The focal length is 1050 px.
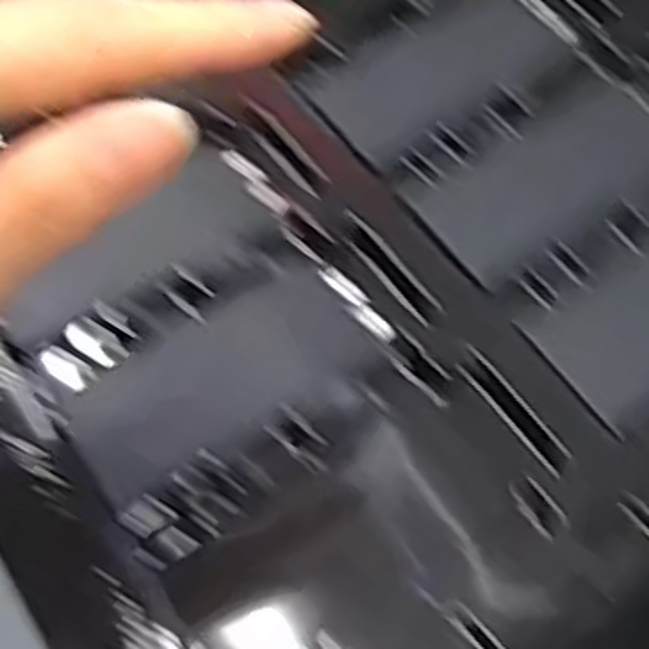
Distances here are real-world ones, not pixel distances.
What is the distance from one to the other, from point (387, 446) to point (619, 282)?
0.276 feet

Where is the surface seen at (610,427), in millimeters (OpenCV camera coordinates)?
(77, 28, 276)

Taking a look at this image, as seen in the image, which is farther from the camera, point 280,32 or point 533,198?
point 533,198

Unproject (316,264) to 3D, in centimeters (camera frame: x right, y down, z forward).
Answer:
(-0.2, -1.8, 31.5)

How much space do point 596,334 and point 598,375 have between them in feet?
0.046

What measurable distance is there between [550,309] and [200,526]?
116 millimetres

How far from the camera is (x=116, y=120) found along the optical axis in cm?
19.1

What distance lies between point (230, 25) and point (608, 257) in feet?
0.490

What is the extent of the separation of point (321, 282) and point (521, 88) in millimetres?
100

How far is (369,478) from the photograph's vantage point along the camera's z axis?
0.959 feet

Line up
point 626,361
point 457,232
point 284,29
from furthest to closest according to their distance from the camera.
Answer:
point 457,232 → point 626,361 → point 284,29

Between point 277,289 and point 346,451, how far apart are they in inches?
2.11

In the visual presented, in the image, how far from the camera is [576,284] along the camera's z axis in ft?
0.996

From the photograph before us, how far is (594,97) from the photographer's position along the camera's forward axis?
1.115ft

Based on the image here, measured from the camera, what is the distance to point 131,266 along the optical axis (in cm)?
32.2

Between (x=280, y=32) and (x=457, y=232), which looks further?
(x=457, y=232)

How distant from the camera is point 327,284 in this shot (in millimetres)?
311

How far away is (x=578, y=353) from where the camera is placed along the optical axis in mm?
291

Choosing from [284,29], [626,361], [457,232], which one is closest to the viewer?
[284,29]

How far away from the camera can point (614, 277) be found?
303 millimetres

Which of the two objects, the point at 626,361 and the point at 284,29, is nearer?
the point at 284,29

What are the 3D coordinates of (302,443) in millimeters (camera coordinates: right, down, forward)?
(-6, 32, 287)

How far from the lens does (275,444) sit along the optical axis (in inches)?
11.23
